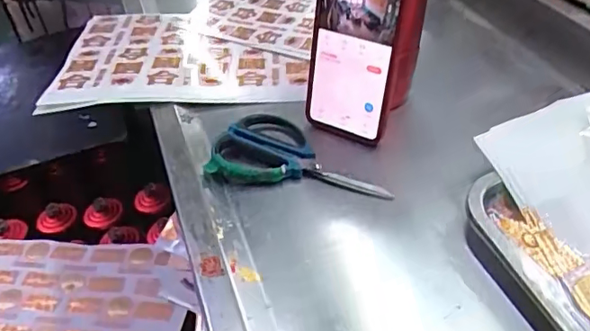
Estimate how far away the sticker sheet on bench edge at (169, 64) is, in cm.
63.1
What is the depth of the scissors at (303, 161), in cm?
48.6
